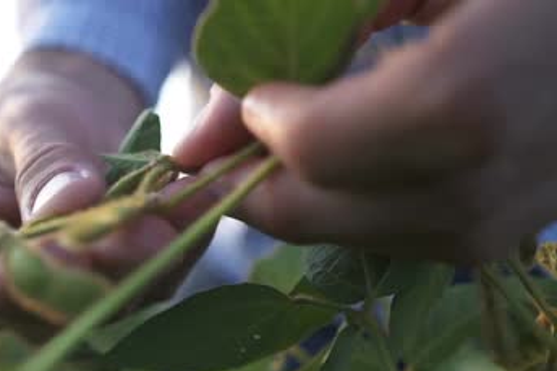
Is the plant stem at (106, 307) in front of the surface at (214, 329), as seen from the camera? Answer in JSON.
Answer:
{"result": true}
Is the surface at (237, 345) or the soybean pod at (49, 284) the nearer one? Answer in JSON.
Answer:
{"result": "soybean pod at (49, 284)"}
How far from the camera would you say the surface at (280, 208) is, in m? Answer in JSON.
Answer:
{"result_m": 0.719}
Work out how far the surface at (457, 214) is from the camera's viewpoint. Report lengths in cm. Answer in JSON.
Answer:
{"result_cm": 68.5}
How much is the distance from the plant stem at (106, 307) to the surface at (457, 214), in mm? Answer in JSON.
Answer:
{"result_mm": 165}
